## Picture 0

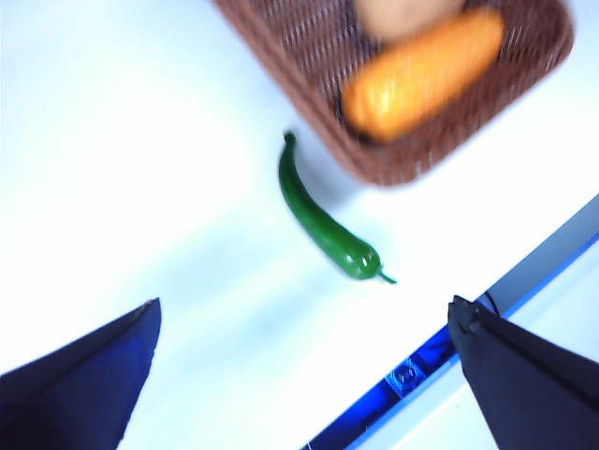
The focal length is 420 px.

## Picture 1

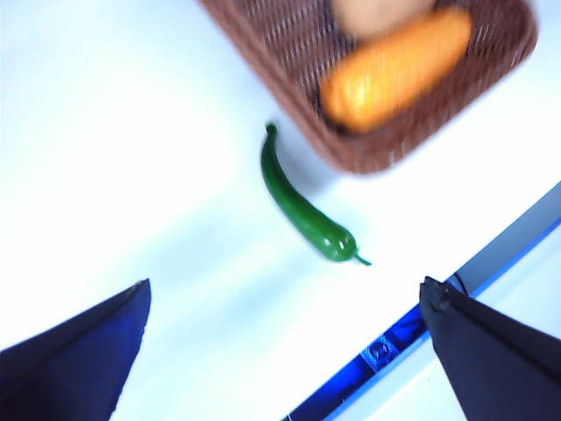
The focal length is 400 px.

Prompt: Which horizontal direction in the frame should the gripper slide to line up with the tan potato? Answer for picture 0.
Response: right

